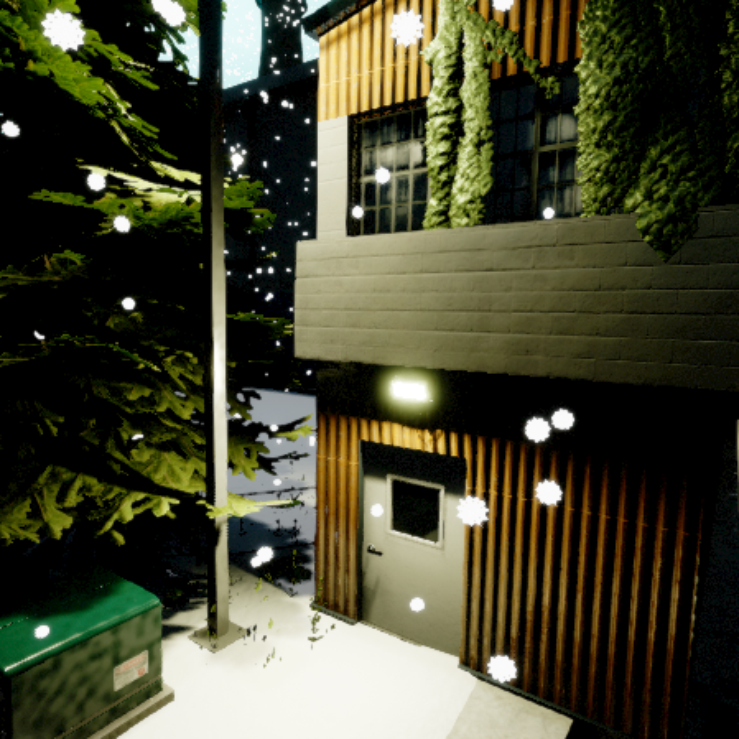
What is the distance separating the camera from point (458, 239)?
5.53m

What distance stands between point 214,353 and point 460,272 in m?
2.90

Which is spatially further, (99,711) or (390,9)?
(390,9)

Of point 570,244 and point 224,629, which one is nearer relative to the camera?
point 570,244

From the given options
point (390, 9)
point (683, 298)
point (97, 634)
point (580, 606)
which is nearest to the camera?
point (683, 298)

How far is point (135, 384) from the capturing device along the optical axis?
707 centimetres

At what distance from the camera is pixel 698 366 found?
4.34m

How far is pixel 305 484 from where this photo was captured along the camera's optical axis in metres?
12.5

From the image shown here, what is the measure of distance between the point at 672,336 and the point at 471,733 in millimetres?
4233

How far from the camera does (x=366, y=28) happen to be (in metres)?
6.25

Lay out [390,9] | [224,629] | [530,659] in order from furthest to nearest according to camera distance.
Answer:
1. [224,629]
2. [390,9]
3. [530,659]

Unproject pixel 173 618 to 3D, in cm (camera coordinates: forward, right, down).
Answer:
(687, -253, 323)

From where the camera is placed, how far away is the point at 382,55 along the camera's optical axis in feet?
20.2

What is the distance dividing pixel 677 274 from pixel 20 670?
6.31 m

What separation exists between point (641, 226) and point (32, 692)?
253 inches

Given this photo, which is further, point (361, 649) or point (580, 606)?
point (361, 649)

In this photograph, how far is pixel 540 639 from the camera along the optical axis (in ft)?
18.1

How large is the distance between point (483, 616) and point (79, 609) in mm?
4145

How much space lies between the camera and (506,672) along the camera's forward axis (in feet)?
7.81

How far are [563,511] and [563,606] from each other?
1004mm

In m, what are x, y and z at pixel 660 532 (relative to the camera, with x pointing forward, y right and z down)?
(4.77, 2.70, 1.50)

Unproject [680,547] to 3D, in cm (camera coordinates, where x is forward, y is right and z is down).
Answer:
(468, 283, 161)

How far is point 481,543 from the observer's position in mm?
5828
